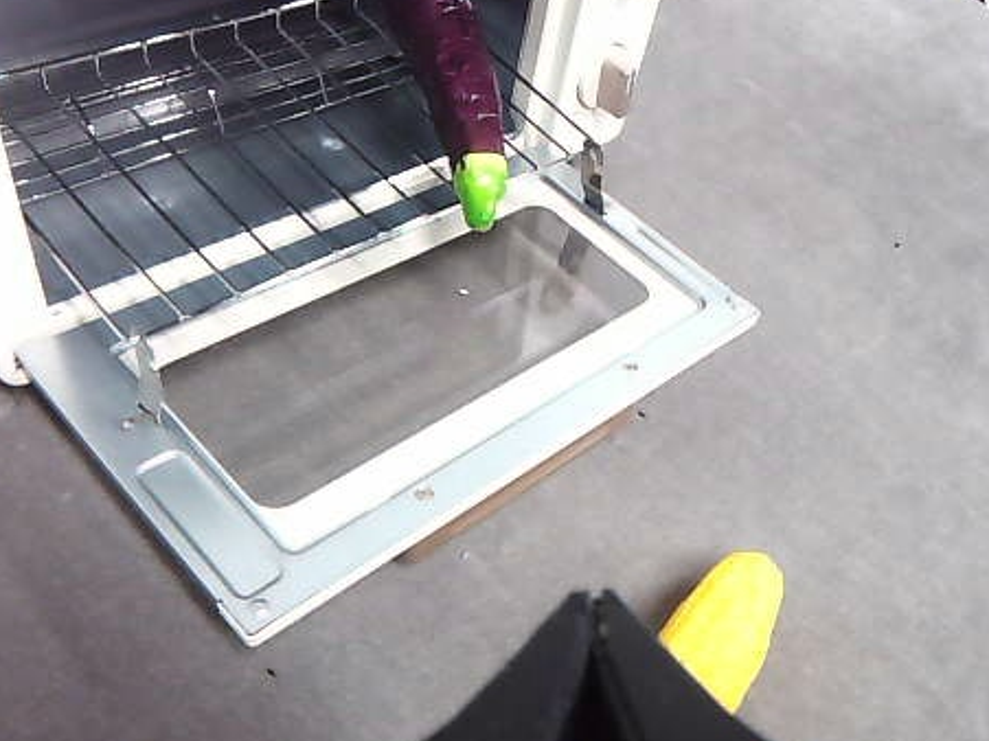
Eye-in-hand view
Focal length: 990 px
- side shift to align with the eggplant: 6.7 cm to the left
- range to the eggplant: 46.2 cm
